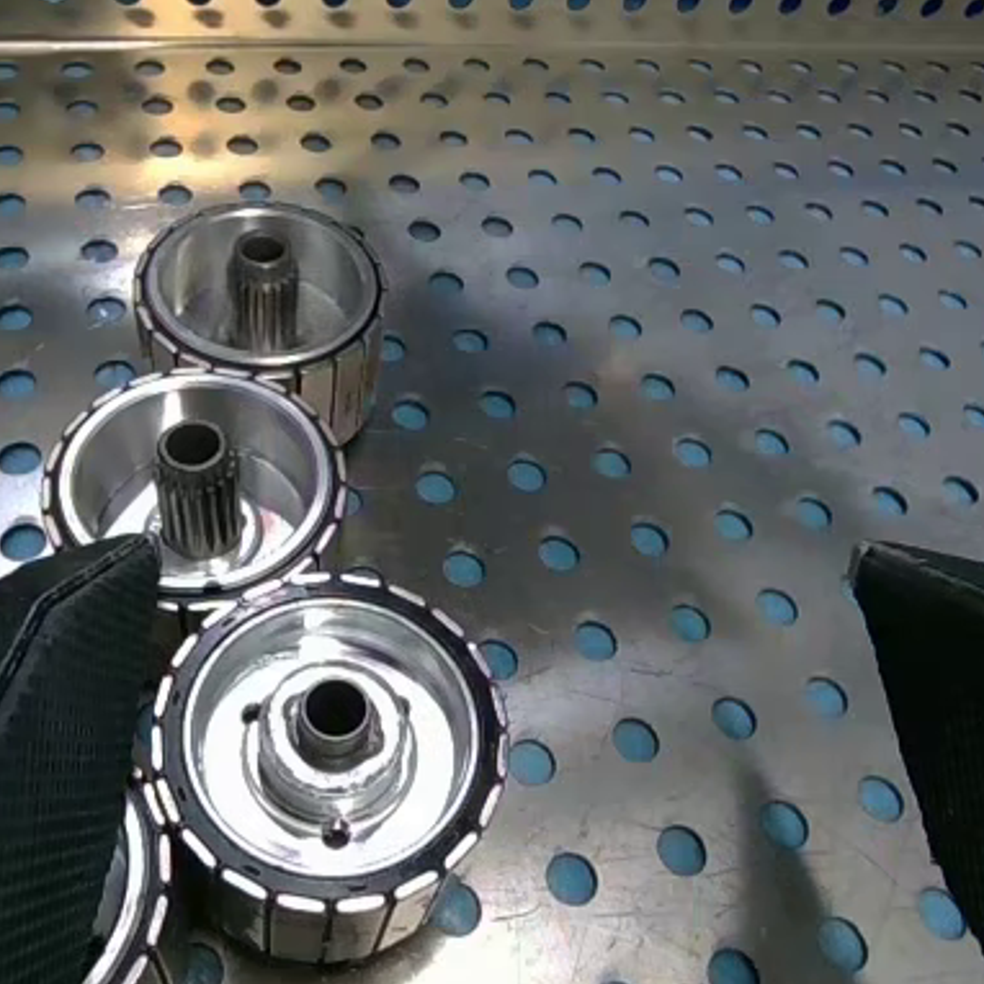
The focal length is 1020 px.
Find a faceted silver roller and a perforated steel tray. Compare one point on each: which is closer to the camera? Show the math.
Faceted silver roller: at (269, 292), depth ≈ 14.5 cm
Perforated steel tray: at (792, 209), depth ≈ 22.3 cm
Depths: 14.5 < 22.3
Closer to the camera: faceted silver roller
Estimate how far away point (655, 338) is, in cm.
18.9
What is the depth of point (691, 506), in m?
0.163
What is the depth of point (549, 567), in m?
0.151
